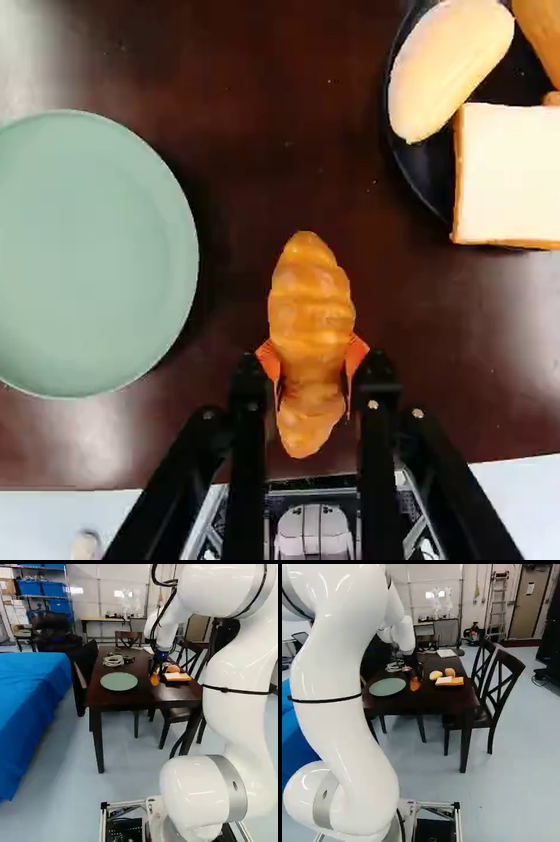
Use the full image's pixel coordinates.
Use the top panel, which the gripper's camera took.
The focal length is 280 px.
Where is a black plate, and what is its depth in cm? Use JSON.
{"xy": [428, 186], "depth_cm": 23.8}
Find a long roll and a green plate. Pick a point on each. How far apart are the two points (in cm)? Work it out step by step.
Long roll: at (448, 64), depth ≈ 19.1 cm
Green plate: at (67, 256), depth ≈ 25.6 cm
Gap across the image ≈ 34.5 cm
Depth gap = 25.6 - 19.1 = 6.5 cm
Total distance = sqrt(gap across the image^2 + depth gap^2) = sqrt(34.5^2 + 6.5^2) = 35.1 cm
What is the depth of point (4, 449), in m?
0.28
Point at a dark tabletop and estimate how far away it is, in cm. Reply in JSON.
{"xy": [312, 153], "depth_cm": 24.9}
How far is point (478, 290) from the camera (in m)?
0.25
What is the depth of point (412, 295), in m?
0.25
